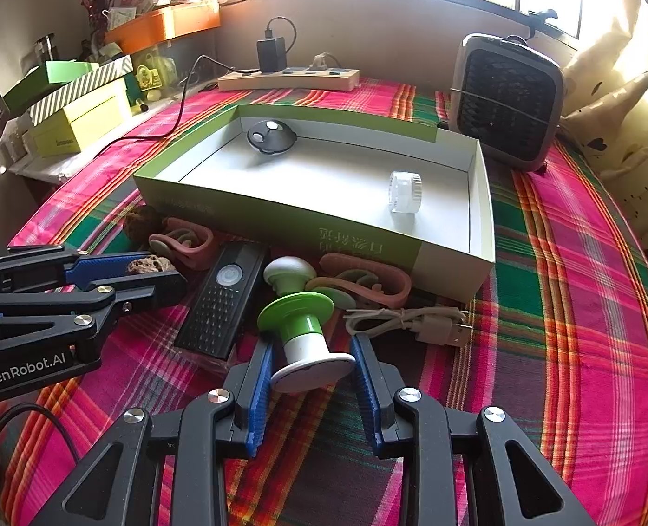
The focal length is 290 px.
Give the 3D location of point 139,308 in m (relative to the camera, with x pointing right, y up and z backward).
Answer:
(-0.081, -0.020, -0.106)

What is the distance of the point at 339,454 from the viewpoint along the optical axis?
0.097m

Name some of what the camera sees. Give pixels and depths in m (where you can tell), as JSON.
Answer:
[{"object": "white cable", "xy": [410, 325]}, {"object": "black remote", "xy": [222, 301], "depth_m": 0.121}, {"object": "green-and-white spool", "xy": [305, 334], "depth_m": 0.106}]

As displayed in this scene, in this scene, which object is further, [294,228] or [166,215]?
[166,215]

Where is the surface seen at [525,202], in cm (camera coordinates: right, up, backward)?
(18.3, 5.6, -20.8)

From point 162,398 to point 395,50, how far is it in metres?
0.622

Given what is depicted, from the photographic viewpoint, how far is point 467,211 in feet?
0.624

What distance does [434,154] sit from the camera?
226mm

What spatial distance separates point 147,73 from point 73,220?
47.2cm

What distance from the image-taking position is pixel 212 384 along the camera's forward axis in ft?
0.381

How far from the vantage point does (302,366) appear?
0.093m

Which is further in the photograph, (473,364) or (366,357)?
(473,364)

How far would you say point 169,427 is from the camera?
6.4 cm

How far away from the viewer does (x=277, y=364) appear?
111 millimetres

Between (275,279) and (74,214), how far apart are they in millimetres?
257

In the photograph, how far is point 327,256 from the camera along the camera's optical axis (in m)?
0.145

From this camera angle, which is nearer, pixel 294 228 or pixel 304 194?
pixel 294 228

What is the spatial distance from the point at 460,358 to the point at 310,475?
88mm
